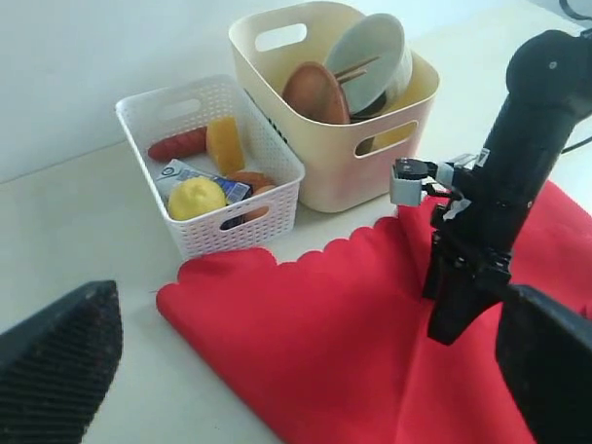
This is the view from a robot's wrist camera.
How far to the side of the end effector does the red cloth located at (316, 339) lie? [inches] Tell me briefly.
My estimate is 0.2 inches right.
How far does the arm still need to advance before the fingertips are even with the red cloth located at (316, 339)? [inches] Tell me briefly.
10.6 inches in the pointing direction.
